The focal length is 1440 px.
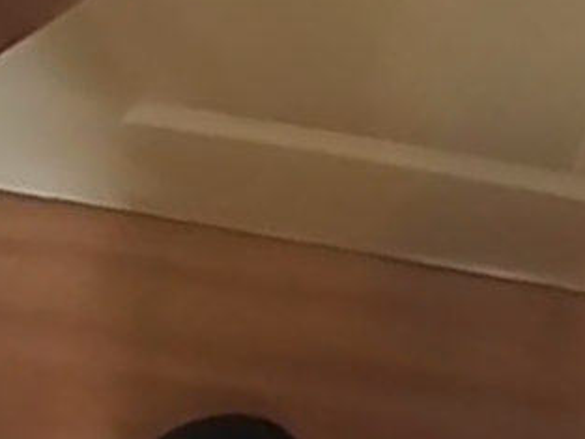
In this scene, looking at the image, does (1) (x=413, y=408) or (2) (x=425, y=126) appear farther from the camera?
(1) (x=413, y=408)

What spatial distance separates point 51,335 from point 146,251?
9.1cm

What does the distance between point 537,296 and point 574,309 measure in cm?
2.8

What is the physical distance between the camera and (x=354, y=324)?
1.010 meters

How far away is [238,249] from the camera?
1015mm

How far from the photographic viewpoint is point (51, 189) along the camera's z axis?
39.47 inches

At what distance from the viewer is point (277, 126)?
31.35 inches

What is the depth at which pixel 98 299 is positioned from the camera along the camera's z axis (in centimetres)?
102.3

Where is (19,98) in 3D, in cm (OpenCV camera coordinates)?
(-17.2, -7.7, 92.0)

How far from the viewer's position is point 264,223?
0.986 metres

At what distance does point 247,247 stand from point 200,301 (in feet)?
0.166

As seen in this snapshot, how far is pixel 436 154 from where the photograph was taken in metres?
0.786

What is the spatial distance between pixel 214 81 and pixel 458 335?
332 mm

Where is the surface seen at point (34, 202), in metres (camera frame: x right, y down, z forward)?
(-0.181, -0.012, 1.018)

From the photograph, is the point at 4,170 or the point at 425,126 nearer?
the point at 425,126

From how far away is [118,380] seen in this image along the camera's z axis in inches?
40.20

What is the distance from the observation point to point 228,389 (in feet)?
3.321

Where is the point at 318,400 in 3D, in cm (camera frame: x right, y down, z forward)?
(1.8, 12.7, 100.6)

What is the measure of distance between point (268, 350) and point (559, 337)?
0.204m
